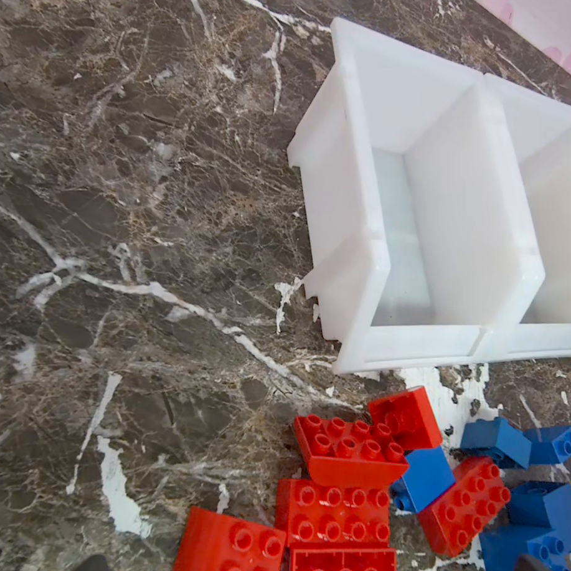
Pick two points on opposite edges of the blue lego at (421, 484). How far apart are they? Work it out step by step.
Actual size ~ 3.2 cm
Edge pixels: (408, 454), (430, 503)
Size in pixels = sqrt((430 - 408)**2 + (503 - 454)**2) = 54 px
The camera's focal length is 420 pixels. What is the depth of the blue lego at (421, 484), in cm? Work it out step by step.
Depth = focal length * actual size / size in pixels = 420 * 3.2 / 54 = 24.9 cm
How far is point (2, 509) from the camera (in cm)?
18.0
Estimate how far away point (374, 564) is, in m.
0.233
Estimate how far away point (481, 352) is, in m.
0.283
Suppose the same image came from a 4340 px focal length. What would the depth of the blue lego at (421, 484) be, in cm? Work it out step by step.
Depth = focal length * actual size / size in pixels = 4340 * 3.2 / 54 = 257.2 cm
